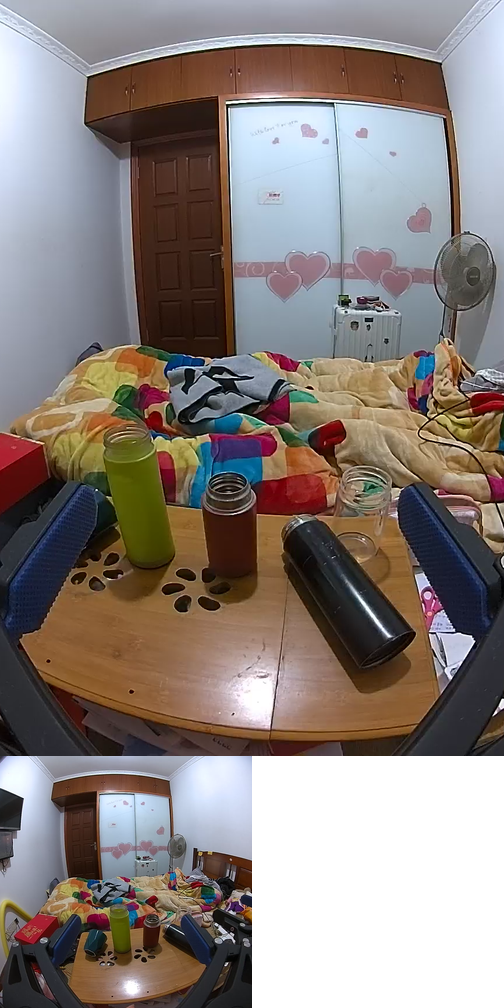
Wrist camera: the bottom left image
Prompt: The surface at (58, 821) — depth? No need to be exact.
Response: Seen from the camera, the surface at (58, 821) lies at a depth of 227 centimetres.

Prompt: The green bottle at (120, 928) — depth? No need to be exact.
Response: Seen from the camera, the green bottle at (120, 928) lies at a depth of 35 centimetres.

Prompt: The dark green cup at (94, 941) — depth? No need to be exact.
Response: Seen from the camera, the dark green cup at (94, 941) lies at a depth of 36 centimetres.

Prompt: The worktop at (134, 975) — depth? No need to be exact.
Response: Seen from the camera, the worktop at (134, 975) lies at a depth of 28 centimetres.

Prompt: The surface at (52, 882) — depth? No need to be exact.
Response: Seen from the camera, the surface at (52, 882) lies at a depth of 178 centimetres.

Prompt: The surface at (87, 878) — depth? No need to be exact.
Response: Seen from the camera, the surface at (87, 878) lies at a depth of 295 centimetres.

